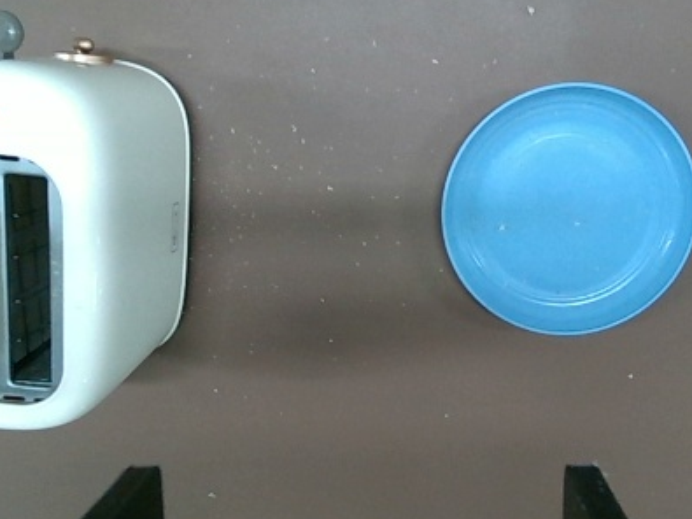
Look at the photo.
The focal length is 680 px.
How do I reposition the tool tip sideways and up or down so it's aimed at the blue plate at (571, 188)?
The offset is 13.8 cm to the right and 5.7 cm up.
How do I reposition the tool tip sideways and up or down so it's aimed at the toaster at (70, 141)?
The offset is 17.7 cm to the left and 8.9 cm up.
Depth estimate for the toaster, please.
37.5 cm.
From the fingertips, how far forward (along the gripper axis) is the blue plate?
37.8 cm or so.
